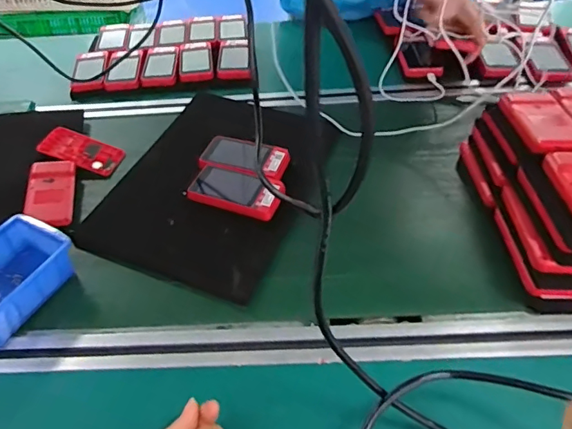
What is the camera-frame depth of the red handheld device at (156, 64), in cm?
92.1
